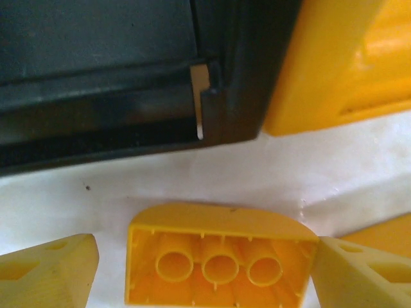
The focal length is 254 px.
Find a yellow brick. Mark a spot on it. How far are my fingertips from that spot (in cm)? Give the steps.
Where the fingertips would meet: pixel (203, 248), depth ≈ 9.4 cm
Yellow brick: pixel (218, 262), depth ≈ 8.9 cm
Ahead = object depth − fingertip depth = 8.9 − 9.4 = -0.5 cm
Right of the fingertips ≈ 0.5 cm
Down from the fingertips ≈ 0.4 cm
Total distance = √(ahead² + right² + down²) = √((-0.5)² + 0.5² + 0.4²) = 0.8 cm
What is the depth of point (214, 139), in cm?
6.2
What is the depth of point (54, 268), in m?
0.068
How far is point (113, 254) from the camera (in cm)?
10.7
